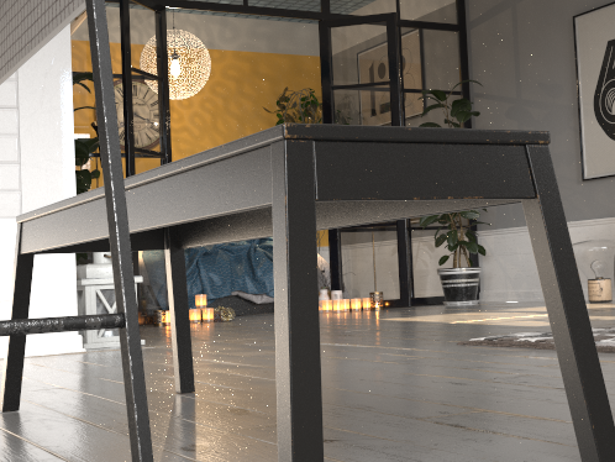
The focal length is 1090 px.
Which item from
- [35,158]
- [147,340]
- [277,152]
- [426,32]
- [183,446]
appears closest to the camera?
[277,152]

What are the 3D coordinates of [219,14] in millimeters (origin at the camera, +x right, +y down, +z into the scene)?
(-879, -2185, 11145)

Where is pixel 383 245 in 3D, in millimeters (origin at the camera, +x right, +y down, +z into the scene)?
(593, 110, 8510)

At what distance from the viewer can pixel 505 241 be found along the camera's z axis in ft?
29.1

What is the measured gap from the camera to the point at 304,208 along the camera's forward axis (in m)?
1.26

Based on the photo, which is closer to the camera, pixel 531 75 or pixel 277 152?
pixel 277 152

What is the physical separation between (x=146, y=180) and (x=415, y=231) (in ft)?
24.1

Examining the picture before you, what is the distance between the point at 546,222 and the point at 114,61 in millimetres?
6918

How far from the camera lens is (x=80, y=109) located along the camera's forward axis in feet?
25.9

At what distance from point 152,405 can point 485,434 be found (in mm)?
1018

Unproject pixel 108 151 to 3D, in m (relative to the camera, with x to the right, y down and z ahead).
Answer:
(-0.18, -0.07, 1.04)

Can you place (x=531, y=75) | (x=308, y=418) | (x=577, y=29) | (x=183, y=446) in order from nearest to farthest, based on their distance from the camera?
(x=308, y=418), (x=183, y=446), (x=577, y=29), (x=531, y=75)

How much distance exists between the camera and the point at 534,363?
3066 mm

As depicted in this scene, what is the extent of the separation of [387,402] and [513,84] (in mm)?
6702

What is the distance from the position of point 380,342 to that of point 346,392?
1.77m

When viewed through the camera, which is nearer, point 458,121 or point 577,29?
point 577,29

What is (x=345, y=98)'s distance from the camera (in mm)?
8650

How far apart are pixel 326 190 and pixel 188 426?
1.02 meters

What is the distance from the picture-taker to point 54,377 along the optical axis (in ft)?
12.0

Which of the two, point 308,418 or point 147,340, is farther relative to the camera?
point 147,340

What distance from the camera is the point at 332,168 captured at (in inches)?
50.8

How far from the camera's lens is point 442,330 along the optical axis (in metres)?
5.06

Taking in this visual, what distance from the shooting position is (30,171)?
4912 millimetres
